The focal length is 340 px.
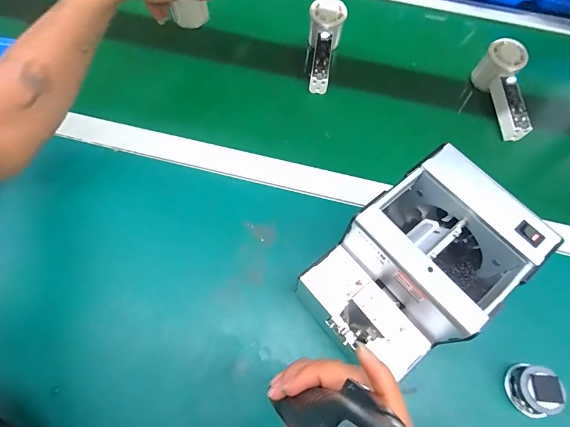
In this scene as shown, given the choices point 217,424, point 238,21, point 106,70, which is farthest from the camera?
point 238,21

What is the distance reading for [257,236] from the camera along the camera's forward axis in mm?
430

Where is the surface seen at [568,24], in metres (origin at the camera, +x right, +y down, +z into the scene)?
(0.538, -0.359, 0.653)

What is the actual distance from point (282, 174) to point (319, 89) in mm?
161

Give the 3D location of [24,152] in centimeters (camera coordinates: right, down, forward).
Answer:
(-28.3, -6.6, 37.3)

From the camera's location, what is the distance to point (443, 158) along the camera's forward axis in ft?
1.009

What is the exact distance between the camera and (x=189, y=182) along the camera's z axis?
467mm

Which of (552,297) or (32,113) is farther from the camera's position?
(552,297)

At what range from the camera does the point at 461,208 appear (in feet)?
1.007

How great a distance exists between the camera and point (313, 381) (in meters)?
0.219

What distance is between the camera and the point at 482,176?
0.989 ft

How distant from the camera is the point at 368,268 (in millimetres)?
333

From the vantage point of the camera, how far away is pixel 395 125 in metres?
0.499

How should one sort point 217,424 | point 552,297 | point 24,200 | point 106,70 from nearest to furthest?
point 217,424
point 24,200
point 552,297
point 106,70

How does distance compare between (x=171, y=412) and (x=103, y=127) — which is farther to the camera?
(x=103, y=127)

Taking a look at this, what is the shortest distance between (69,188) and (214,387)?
0.313m

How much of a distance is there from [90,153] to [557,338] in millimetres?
663

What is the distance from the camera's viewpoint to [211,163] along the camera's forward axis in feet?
1.544

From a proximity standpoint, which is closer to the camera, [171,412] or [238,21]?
[171,412]

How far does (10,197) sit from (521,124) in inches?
27.34

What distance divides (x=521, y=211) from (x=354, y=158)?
25.7 centimetres

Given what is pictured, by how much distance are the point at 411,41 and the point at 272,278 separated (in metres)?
0.651

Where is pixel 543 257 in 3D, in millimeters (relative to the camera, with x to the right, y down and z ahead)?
(205, 35, 273)
